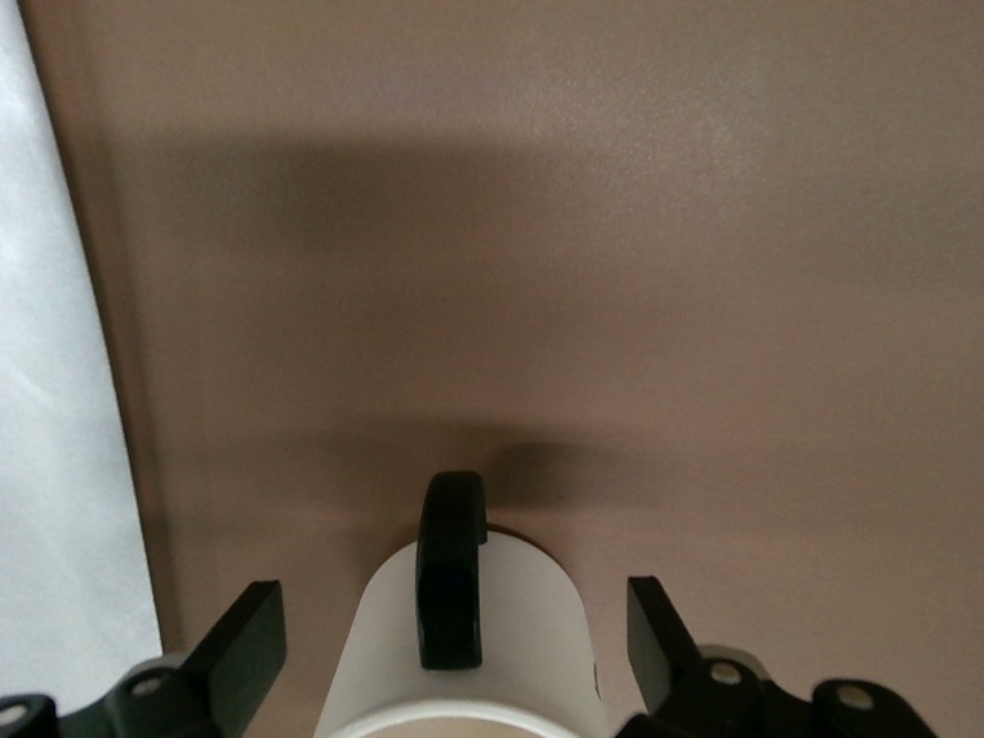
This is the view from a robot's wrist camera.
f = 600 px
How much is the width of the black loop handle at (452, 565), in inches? 0.6 in
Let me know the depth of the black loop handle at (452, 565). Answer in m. 0.155 m
